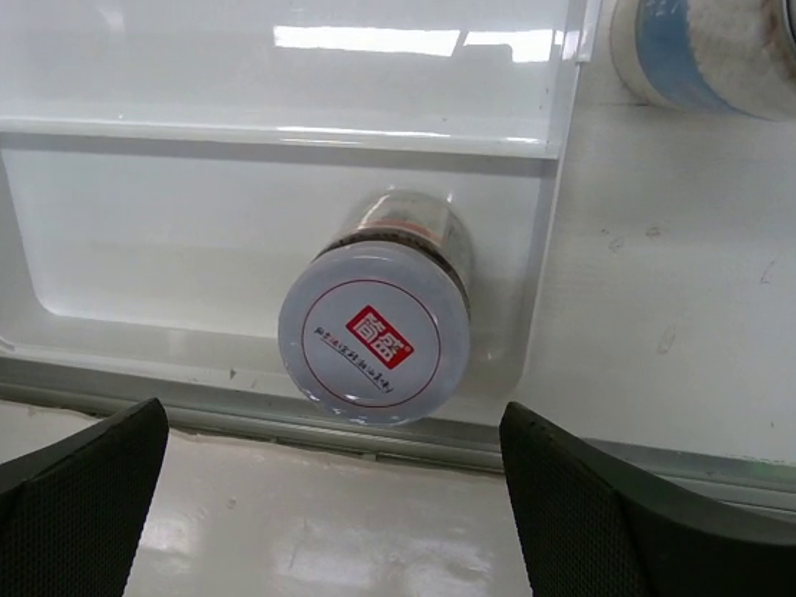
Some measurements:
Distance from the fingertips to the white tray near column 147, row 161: 7.2 inches.
